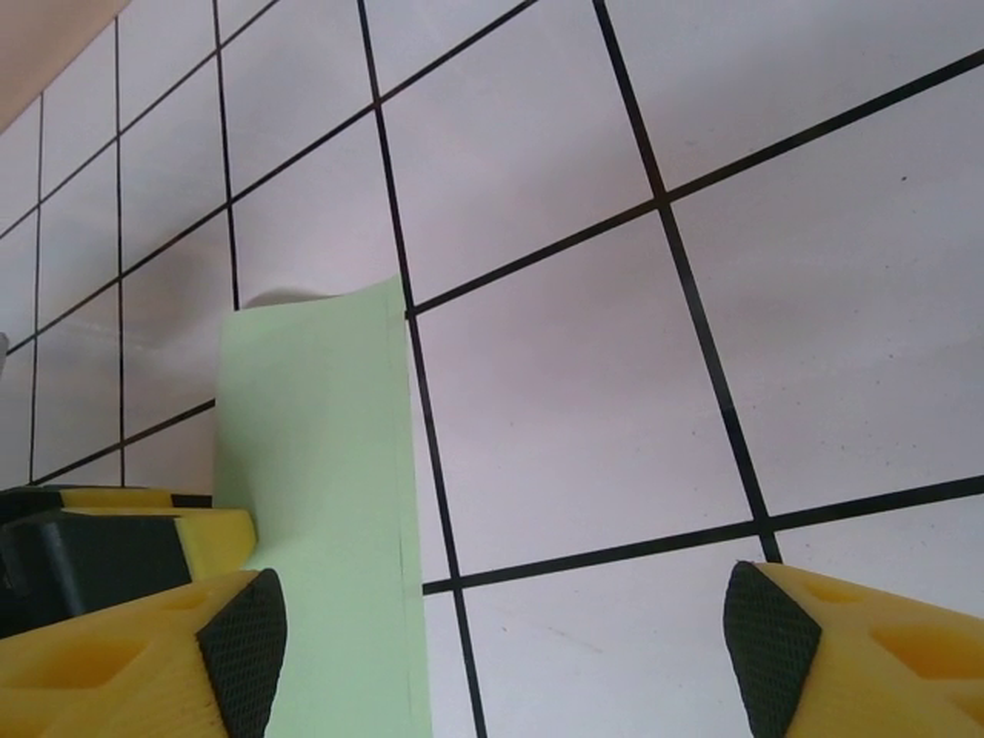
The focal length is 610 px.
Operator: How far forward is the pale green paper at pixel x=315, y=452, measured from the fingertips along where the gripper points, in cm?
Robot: Around 13.9 cm forward.
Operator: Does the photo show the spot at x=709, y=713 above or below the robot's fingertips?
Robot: The spot at x=709, y=713 appears below the robot's fingertips in the photo.
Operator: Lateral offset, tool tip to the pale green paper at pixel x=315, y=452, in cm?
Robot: Looks like 7.4 cm to the left.
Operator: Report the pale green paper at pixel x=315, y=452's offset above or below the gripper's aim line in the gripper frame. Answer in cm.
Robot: It's 6.6 cm down.
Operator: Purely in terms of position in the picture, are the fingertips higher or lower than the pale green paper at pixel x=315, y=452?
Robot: In the picture, the fingertips appear lower than the pale green paper at pixel x=315, y=452.
